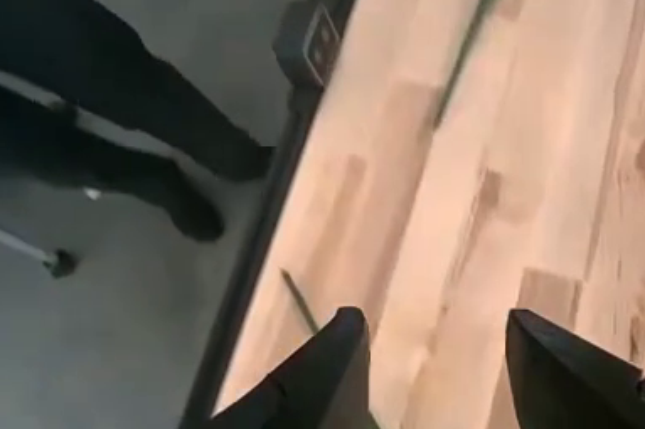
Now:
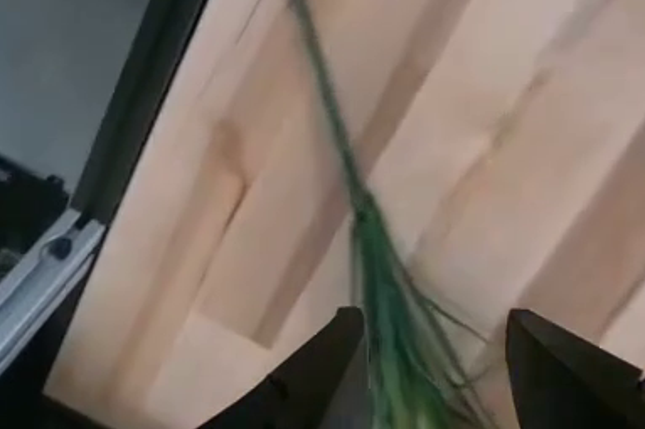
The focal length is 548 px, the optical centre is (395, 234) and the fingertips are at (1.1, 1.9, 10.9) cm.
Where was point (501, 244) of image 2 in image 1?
[453, 416]
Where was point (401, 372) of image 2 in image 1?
out of view
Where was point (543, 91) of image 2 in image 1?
[449, 313]
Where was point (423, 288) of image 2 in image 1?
out of view
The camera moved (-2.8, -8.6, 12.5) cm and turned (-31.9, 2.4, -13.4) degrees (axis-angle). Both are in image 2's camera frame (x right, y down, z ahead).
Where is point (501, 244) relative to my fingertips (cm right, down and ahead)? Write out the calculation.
Same point in image 1: (453, 416)
Lens distortion: small
Without the rotation = (453, 416) rotated by (31.9, -2.4, 13.4) degrees = (422, 110)
Shift in y = 110 − 244 = -134 px
Pixels from centre = 110 − 234 = -124 px
Depth = (focal length × move down − pixels from centre × move ahead) / shift = (548 × (-8.6) − (-124) × 12.5) / (-134) = (-4712.8 − (-1550)) / (-134) = -3162.8 / (-134) = 23.6 cm
Right of the camera = (x − centre x) × depth / focal length = (501 − 395) × 23.6 / 548 = 4.6 cm
Down from the camera = (y − centre y) × depth / focal length = (244 − 234) × 23.6 / 548 = 0.4 cm
From the fingertips = (right, down, depth) − fingertips = (4.6, 0.4, 23.6) − (1.1, 1.9, 10.9) = (3.5, -1.5, 12.7) cm
If I closed now, would that point be between the fingertips? no
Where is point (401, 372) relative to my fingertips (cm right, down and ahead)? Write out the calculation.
Same point in image 1: out of view, so can't triangulate
Depth ≈ 24.3 cm
Right of the camera = (x − centre x) × depth / focal length = (401 − 395) × 24.3 / 548 = 0.3 cm
Down from the camera = (y − centre y) × depth / focal length = (372 − 234) × 24.3 / 548 = 6.1 cm
From the fingertips = (right, down, depth) − fingertips = (0.3, 6.1, 24.3) − (1.1, 1.9, 10.9) = (-0.8, 4.2, 13.4) cm
If I closed now, would that point be between the fingertips? no
